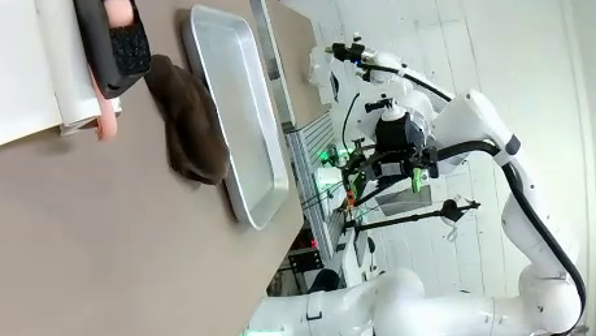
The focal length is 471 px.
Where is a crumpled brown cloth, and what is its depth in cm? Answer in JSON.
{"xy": [186, 118], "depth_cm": 57.1}
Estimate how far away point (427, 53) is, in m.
3.377
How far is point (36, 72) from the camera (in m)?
0.276
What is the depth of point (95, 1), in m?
0.233
